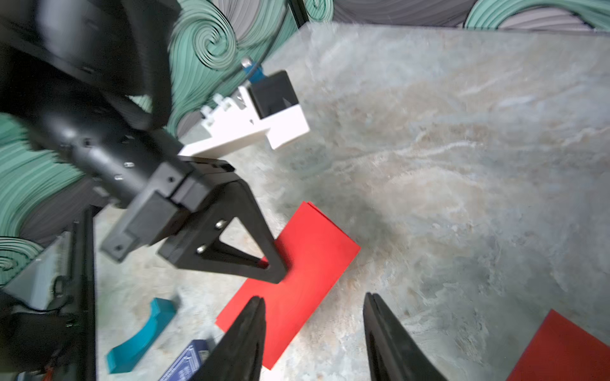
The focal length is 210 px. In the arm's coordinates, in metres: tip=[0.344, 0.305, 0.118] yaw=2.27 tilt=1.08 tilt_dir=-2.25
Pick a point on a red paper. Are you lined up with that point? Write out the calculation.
Red paper: pixel (316, 249)
Spot straight below the gripper: (357, 326)
Offset right in the picture ~ -0.015 m
Offset up in the picture ~ 0.045 m
Picture right, in the arm's axes = (cos(yaw), sin(yaw)) = (cos(2.27), sin(2.27)) = (-0.644, 0.765)
Picture up, in the arm's axes = (-sin(yaw), cos(yaw)) = (-0.765, -0.644)
Move = offset right * picture right + offset up * picture up = -0.015 * (-0.644, 0.765) + 0.045 * (-0.765, -0.644) = (-0.025, -0.040) m
Target = tip + move = (0.344, 0.305) + (-0.025, -0.040) = (0.319, 0.265) m
Length of the move = sqrt((-0.025)**2 + (-0.040)**2) = 0.047 m
Lined up (within 0.02 m)? 0.047 >= 0.02, so no
